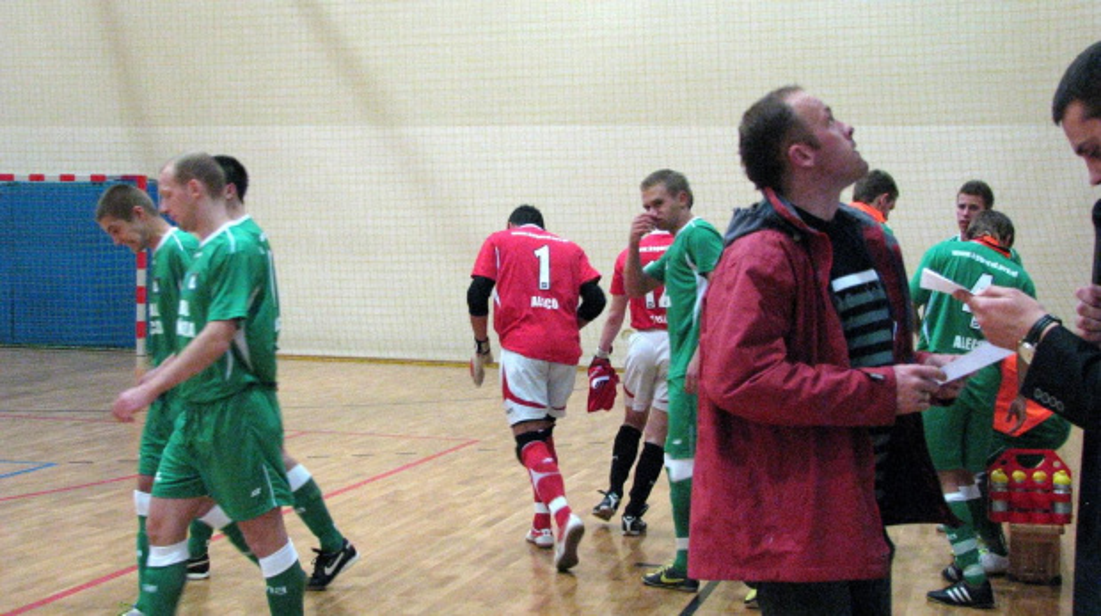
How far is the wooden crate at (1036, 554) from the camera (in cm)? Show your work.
Opposite edges: (1036, 525), (1036, 584)
Real size ≈ 28.7 cm
Apparent size = 584 - 525 = 59 px
Focal length ≈ 1070 px
Distance from the camera = focal length · real size / apparent size = 1070 · 28.7 / 59 = 520.5 cm
